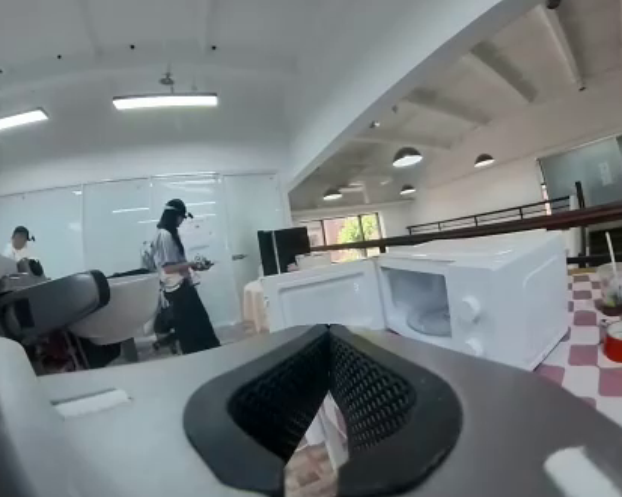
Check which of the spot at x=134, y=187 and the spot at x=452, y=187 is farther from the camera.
In terms of distance to the camera, between the spot at x=134, y=187 and the spot at x=452, y=187 the larger belongs to the spot at x=452, y=187.
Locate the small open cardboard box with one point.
I don't see the small open cardboard box anywhere in the frame.
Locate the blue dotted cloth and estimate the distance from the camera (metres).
The camera can't see the blue dotted cloth from here.
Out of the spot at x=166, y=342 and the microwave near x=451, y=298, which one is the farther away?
In terms of distance to the camera, between the spot at x=166, y=342 and the microwave near x=451, y=298 the larger belongs to the spot at x=166, y=342.
